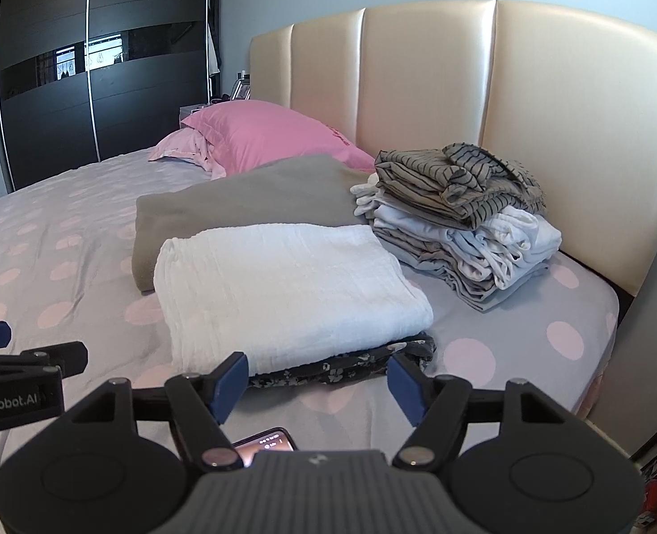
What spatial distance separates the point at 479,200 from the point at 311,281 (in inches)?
9.40

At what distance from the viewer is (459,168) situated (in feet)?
1.282

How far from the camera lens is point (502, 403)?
7.6 cm

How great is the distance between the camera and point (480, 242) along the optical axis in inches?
17.45

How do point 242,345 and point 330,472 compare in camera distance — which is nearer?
point 330,472

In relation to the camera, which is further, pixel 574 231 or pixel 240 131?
pixel 240 131

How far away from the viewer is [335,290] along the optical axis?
36.1cm

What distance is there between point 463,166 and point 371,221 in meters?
0.229

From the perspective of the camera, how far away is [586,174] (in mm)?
516

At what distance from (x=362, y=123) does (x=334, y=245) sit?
0.764 meters

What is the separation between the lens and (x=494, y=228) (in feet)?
1.376

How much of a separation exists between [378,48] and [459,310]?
2.768 feet

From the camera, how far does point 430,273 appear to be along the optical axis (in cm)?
51.8

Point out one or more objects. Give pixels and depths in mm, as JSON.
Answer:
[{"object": "cream padded headboard", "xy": [415, 78], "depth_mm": 801}, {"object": "dark floral garment", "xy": [348, 364], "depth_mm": 326}, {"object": "folded white towel", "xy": [281, 288], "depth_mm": 357}]

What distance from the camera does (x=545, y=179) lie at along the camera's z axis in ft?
1.975

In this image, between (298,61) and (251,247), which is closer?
(251,247)

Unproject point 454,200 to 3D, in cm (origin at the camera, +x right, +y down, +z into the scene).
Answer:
(16.3, -8.7, 40.5)

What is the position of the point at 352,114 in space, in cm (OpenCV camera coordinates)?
(8.5, -53.1, 107.9)
